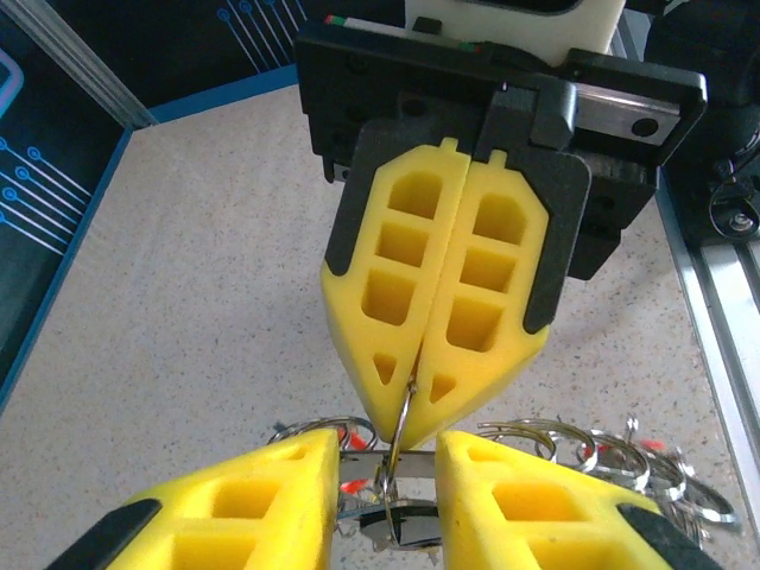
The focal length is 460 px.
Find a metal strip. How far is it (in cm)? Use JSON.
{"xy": [40, 23], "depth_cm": 64.8}
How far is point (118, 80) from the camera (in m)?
0.75
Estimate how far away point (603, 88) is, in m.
0.12
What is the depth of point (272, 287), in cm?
48.3
